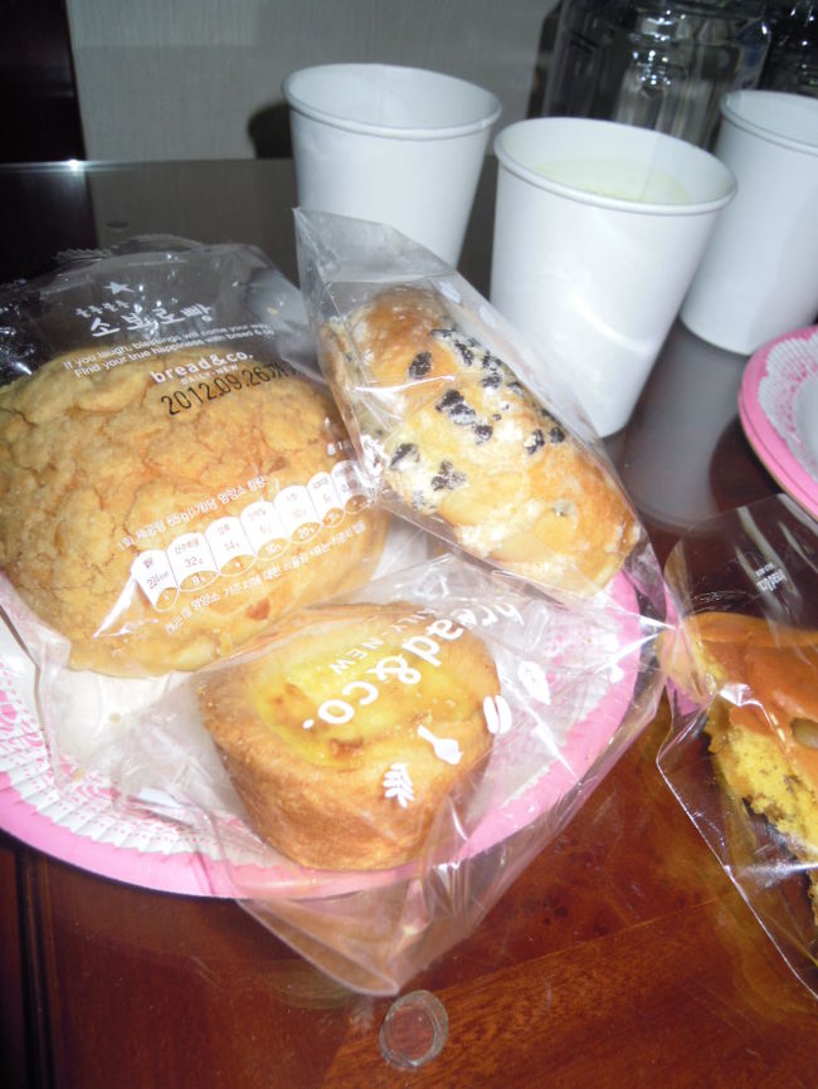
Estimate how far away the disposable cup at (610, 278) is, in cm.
30.0
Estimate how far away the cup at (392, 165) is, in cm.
32.7
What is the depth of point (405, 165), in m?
0.289
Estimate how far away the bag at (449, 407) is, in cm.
25.1
